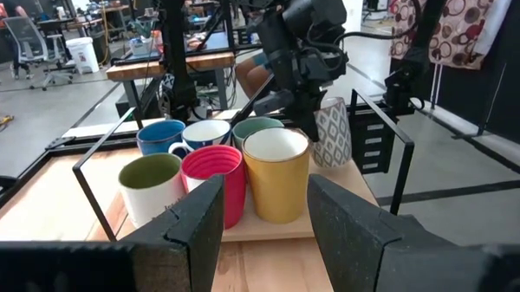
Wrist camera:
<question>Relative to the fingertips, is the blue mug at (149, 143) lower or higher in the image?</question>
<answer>higher</answer>
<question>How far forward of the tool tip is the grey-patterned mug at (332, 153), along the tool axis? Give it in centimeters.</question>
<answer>around 34.1 centimetres</answer>
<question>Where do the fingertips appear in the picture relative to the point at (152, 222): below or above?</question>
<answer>above</answer>
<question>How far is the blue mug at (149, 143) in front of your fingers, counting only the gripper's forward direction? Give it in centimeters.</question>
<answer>around 34.0 centimetres</answer>
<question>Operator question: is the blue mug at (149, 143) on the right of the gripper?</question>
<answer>no</answer>
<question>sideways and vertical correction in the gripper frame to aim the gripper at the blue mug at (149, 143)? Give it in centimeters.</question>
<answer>left: 17.0 centimetres, down: 11.2 centimetres</answer>
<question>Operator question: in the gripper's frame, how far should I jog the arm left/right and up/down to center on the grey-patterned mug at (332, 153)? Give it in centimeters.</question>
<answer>right: 13.7 centimetres, down: 13.1 centimetres</answer>
